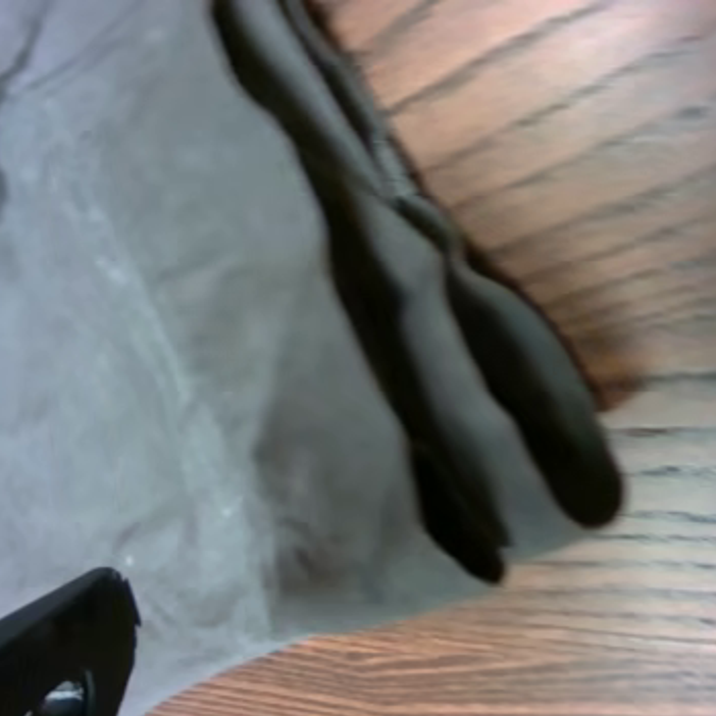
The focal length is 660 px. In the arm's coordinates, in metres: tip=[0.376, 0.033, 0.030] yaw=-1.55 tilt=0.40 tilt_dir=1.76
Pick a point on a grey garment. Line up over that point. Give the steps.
Grey garment: at (96, 390)
Spot straight below the gripper: (504, 473)
Offset right in the picture ≈ -0.107 m
Offset up in the picture ≈ -0.009 m, ignoring height (the point only appears above the landing spot because of the viewpoint)
Picture right, in the arm's axes = (cos(yaw), sin(yaw)) = (cos(-1.55), sin(-1.55)) = (0.021, -1.000)
Picture up, in the arm's axes = (-sin(yaw), cos(yaw)) = (1.000, 0.021)
Move = offset right × picture right + offset up × picture up = -0.107 × (0.021, -1.000) + (-0.009) × (1.000, 0.021) = (-0.011, 0.107) m
Goal = tip + move = (0.376, 0.033) + (-0.011, 0.107) = (0.365, 0.140) m
Length of the move = √((-0.011)² + 0.107²) = 0.108 m
Lined up to begin with (within 0.02 m)? 0.108 ≥ 0.02, so no
